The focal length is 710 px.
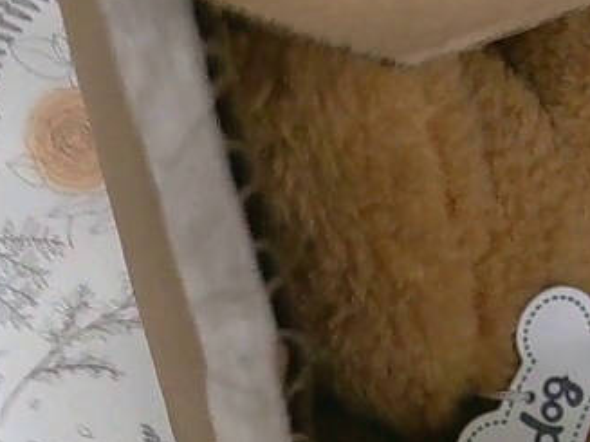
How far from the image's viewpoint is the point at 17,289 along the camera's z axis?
0.263 m

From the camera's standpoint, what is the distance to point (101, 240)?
0.267 meters

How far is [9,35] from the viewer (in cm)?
26.7

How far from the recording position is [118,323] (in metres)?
0.265

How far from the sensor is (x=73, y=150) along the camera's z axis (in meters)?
0.267

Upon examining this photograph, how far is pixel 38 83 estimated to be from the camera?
10.52 inches

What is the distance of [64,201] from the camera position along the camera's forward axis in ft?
0.873

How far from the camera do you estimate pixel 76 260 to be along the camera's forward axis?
26.5 centimetres

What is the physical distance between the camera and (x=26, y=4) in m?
0.268
